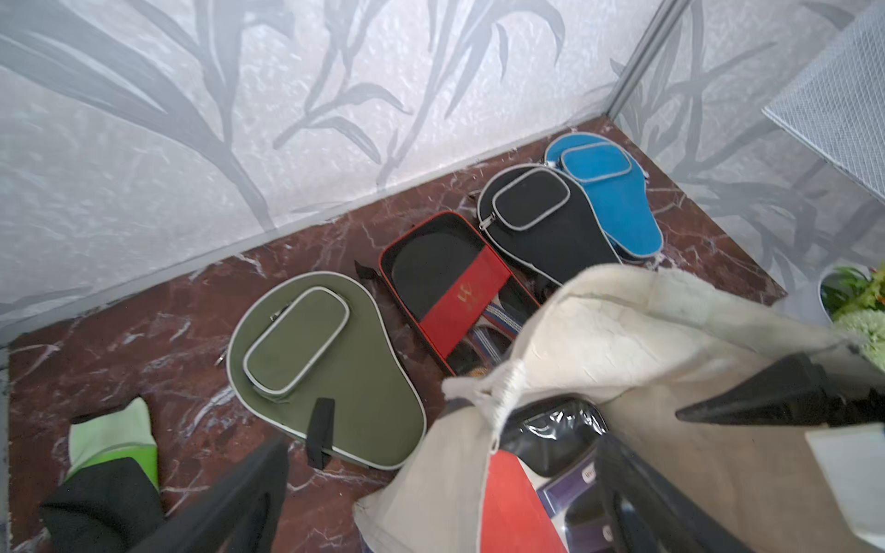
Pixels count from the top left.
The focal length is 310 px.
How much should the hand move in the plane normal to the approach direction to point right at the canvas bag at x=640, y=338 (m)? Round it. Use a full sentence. To line the gripper up with the canvas bag at x=640, y=338 in its own frame, it should move 0.15 meters to the right and 0.06 meters down.
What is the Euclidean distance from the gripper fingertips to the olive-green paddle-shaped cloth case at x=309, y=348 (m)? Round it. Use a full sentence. The Euclidean distance from the gripper fingertips to the olive-green paddle-shaped cloth case is 0.36 meters.
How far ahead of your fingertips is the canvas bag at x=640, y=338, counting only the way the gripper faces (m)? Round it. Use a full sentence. The approach-axis offset between the TCP and the canvas bag at x=640, y=338 is 0.13 meters.
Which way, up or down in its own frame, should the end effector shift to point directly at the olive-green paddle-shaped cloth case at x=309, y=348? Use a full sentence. To aim directly at the olive-green paddle-shaped cloth case at x=309, y=348, the end effector must shift, in its own frame, down.
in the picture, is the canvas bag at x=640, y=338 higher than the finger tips Yes.
